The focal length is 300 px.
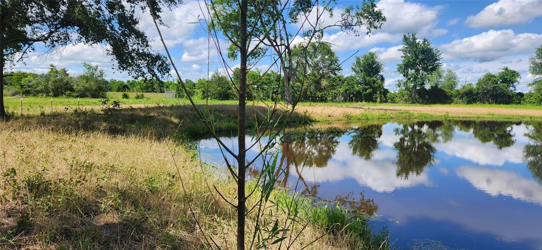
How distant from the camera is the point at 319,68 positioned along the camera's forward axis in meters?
1.70

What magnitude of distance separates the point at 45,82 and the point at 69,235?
4709 cm

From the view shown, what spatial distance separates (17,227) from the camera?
318cm

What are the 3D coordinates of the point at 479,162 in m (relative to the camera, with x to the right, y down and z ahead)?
(7.77, 1.39, 11.38)

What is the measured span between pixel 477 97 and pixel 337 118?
128 ft

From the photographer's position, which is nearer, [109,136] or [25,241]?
[25,241]

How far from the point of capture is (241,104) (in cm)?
151

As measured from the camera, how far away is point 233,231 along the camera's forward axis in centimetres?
345

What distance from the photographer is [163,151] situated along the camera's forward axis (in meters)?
7.20

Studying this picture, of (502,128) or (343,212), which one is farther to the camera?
(502,128)

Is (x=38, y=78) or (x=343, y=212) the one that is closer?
(x=343, y=212)

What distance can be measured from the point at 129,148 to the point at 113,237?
3.90m

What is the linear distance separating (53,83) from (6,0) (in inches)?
1479

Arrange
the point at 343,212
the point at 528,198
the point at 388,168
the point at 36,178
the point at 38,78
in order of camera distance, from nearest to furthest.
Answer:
the point at 36,178 < the point at 343,212 < the point at 528,198 < the point at 388,168 < the point at 38,78

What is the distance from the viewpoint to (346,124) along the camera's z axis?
2311 centimetres

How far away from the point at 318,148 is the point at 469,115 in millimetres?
28155

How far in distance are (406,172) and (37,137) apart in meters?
9.90

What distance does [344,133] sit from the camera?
59.9 ft

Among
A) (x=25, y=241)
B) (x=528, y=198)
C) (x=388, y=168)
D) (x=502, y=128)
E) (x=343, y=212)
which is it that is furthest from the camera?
(x=502, y=128)

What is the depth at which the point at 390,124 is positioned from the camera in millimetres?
24359

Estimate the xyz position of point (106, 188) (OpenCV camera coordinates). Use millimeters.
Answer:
(-2353, 906, 4363)

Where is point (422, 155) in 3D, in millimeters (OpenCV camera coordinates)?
(6153, 1235, 12367)

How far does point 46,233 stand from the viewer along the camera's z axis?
3.17 m
